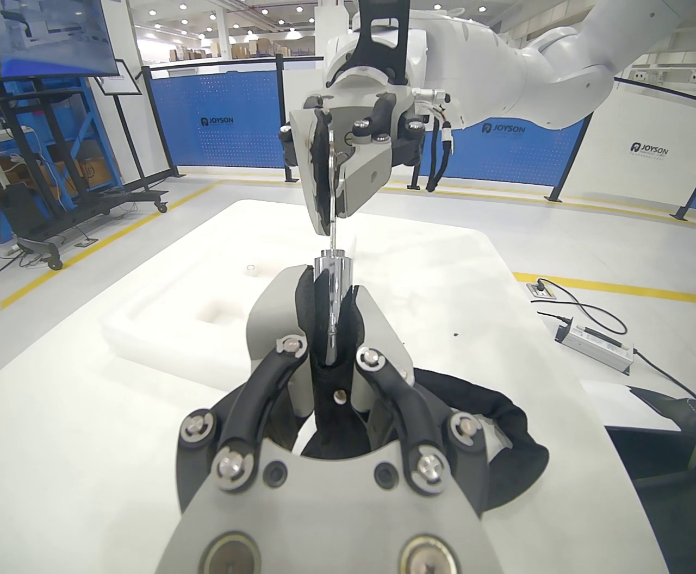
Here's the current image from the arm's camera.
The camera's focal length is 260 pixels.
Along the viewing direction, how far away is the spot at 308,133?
About 4.3in.

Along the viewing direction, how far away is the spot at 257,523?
About 1.9in.

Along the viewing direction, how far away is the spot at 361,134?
About 5.3in.

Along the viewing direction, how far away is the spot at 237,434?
About 2.5in.

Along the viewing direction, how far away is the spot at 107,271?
About 59.2in.

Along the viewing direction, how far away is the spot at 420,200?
About 102.7in.

